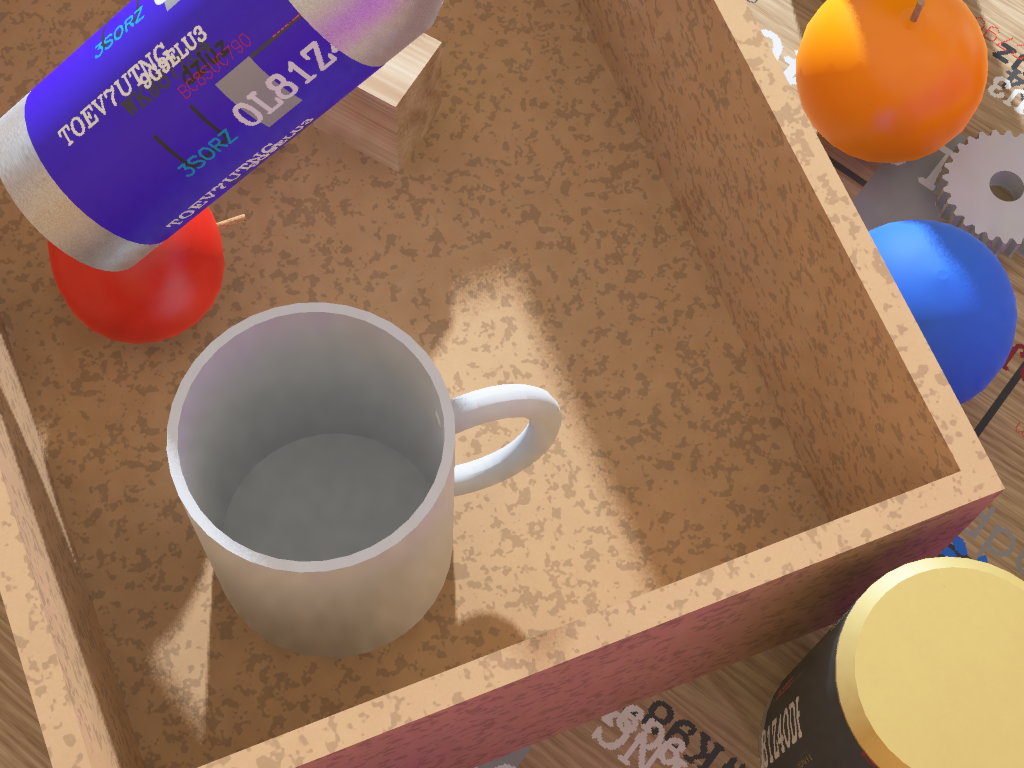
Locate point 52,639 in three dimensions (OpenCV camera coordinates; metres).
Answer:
(-0.118, 0.066, 0.426)

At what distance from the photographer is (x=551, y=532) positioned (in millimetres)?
564

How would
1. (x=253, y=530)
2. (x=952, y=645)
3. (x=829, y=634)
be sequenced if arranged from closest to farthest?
(x=952, y=645)
(x=829, y=634)
(x=253, y=530)

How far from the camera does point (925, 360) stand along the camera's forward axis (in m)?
0.465

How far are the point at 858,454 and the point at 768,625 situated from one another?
0.204 ft

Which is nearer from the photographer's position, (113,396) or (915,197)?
(113,396)

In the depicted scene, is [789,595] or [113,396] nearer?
[789,595]

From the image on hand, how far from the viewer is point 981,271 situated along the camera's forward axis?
0.540 m

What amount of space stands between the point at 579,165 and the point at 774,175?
12.3 cm

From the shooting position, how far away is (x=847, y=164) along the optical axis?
0.626m

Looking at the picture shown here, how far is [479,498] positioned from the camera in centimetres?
56.8

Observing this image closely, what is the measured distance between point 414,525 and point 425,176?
197 mm

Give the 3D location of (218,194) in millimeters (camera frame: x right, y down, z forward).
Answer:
(-88, -57, 494)

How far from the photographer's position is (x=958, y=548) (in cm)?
57.1

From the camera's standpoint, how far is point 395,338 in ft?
1.557

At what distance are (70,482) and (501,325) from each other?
0.159 metres

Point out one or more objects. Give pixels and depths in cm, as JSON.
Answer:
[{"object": "mug", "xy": [333, 471], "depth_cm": 56.5}]

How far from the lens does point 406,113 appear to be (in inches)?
23.09
